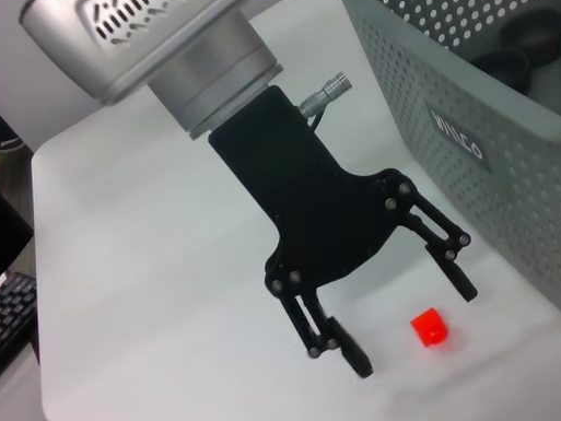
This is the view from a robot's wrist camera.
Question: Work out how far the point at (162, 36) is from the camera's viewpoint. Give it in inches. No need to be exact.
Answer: roughly 9in

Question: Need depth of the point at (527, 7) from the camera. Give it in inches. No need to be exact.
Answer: roughly 19in

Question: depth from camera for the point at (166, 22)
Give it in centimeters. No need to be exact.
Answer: roughly 22cm

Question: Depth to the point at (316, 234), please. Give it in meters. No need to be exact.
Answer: roughly 0.29m

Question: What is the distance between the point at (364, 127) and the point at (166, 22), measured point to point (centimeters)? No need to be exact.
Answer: roughly 32cm

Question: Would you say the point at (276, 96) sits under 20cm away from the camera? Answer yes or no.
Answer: no

